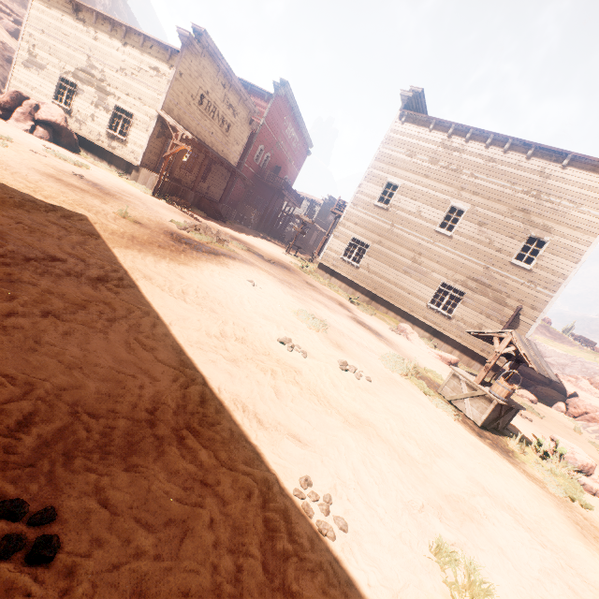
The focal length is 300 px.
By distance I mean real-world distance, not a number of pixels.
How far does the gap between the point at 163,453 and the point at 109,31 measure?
22982 millimetres

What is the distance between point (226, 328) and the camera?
16.3ft

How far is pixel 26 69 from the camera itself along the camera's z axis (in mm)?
17609

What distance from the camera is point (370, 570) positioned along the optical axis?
2219 millimetres

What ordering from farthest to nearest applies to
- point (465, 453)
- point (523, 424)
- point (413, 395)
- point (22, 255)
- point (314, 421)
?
point (523, 424) > point (413, 395) > point (465, 453) > point (22, 255) > point (314, 421)

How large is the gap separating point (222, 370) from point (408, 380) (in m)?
5.54

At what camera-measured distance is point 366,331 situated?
11.0 metres

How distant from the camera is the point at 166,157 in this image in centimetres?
1521

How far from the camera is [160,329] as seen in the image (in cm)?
388

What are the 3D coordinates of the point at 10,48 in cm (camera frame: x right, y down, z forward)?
(-2669, -2323, 2769)

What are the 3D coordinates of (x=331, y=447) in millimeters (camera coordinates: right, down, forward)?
(365, 1676, 3383)

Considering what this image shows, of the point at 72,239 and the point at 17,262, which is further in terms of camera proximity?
the point at 72,239

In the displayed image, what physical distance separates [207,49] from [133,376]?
68.1 feet

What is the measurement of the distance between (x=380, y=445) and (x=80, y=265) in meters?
5.00

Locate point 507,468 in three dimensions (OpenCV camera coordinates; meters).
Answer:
(3.77, 3.06, 5.42)

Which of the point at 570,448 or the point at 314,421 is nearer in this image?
the point at 314,421

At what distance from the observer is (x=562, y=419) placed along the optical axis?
15.0m

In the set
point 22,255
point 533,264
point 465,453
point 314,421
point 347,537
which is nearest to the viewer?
point 347,537

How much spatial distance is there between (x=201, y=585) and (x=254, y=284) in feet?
24.1

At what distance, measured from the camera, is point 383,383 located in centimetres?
630

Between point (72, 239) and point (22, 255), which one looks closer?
point (22, 255)

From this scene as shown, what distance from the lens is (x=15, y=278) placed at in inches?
135

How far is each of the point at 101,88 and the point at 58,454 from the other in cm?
2193
